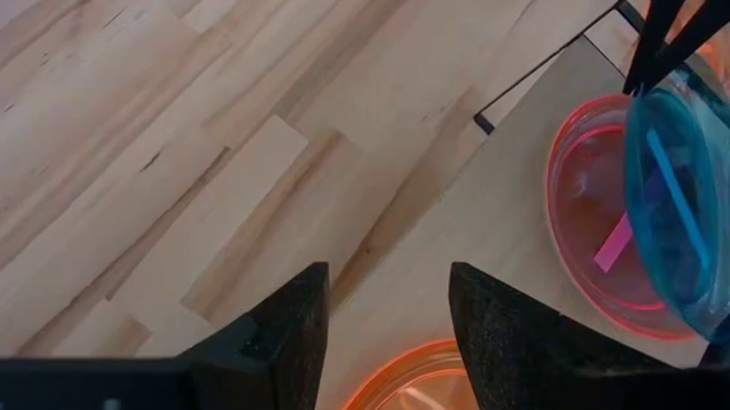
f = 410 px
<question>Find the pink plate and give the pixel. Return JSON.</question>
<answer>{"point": [598, 223]}</answer>
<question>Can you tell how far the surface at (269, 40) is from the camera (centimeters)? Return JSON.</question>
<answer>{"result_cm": 39.4}</answer>
